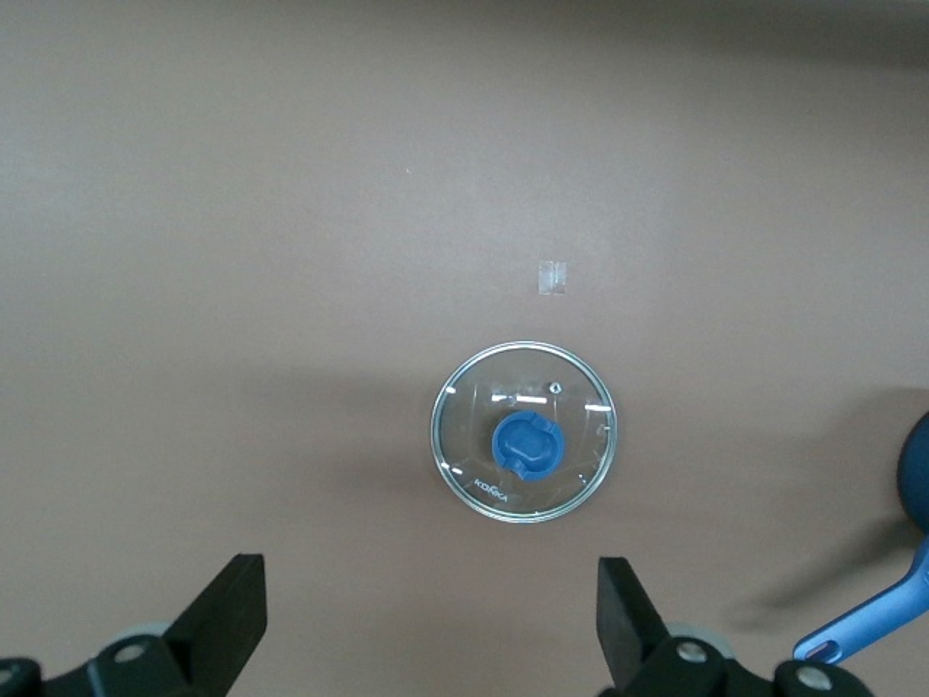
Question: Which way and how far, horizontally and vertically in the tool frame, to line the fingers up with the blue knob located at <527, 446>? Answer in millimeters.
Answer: right 59, then down 41

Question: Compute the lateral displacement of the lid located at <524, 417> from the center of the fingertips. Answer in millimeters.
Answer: right 56

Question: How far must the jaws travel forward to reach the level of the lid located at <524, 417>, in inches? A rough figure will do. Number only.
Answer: 12

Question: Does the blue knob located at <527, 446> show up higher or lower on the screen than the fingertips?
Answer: higher

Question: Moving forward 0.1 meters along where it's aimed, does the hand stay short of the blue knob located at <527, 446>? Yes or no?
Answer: yes

